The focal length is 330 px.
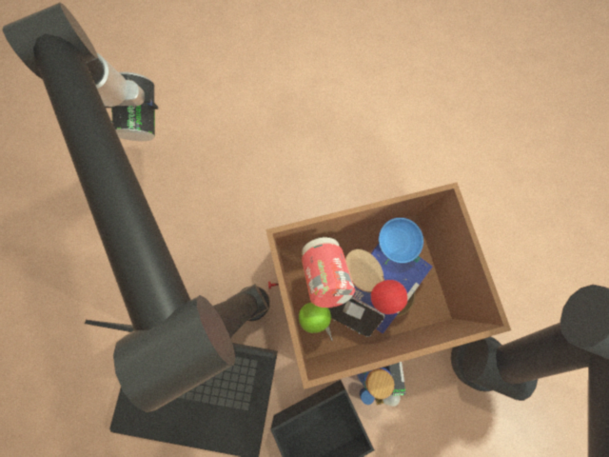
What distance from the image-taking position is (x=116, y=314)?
0.825 m

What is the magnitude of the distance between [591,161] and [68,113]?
120.0 centimetres

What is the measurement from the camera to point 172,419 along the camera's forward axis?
2.520 feet

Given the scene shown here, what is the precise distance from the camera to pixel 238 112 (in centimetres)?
94.1

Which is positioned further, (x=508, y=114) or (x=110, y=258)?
(x=508, y=114)

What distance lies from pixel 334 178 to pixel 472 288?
43.0cm

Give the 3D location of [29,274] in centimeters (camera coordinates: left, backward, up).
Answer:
(69.6, -84.1, -11.7)

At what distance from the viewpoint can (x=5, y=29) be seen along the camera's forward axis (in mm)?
376

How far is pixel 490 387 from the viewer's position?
0.700 meters

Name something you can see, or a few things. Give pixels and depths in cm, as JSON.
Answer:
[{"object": "bin", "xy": [322, 427], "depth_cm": 77.8}, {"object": "jar", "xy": [377, 383], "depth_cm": 69.1}, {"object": "coaster", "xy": [363, 269], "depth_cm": 71.3}]

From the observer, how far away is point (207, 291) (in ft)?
2.754

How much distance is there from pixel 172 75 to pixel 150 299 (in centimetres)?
89.6

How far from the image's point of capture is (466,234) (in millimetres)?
669

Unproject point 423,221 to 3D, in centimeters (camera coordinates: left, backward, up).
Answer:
(-30.7, -85.3, 1.8)

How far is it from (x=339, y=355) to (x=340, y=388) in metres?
0.071

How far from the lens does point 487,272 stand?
0.639 metres

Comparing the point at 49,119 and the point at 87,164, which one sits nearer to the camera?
the point at 87,164
